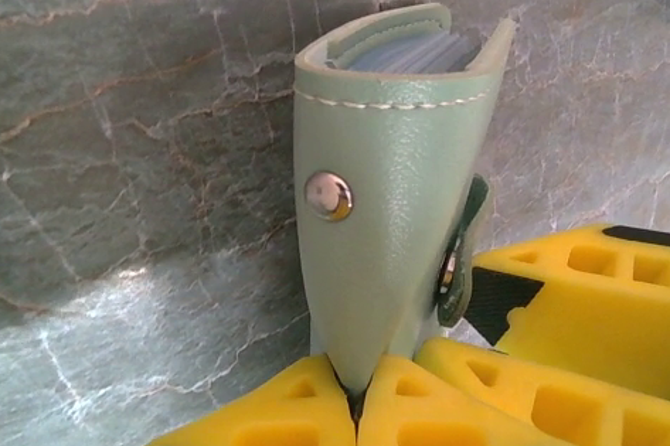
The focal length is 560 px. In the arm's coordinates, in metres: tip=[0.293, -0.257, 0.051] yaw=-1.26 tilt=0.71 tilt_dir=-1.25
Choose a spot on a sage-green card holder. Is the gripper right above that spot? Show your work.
Sage-green card holder: pixel (391, 169)
Spot straight below the gripper: (240, 288)
Error right in the image ≈ 0.003 m
Error up in the image ≈ 0.042 m
Image right, in the arm's axes = (cos(yaw), sin(yaw)) = (cos(-1.26), sin(-1.26)) = (0.306, -0.952)
Image up, in the arm's axes = (-sin(yaw), cos(yaw)) = (0.952, 0.306)
Move = error right × image right + error up × image up = 0.003 × (0.306, -0.952) + 0.042 × (0.952, 0.306) = (0.041, 0.010) m
Goal = tip + move = (0.293, -0.257) + (0.041, 0.010) = (0.334, -0.247) m
Distance to move = √(0.041² + 0.010²) = 0.042 m
Lined up (within 0.02 m)? 0.042 ≥ 0.02, so no
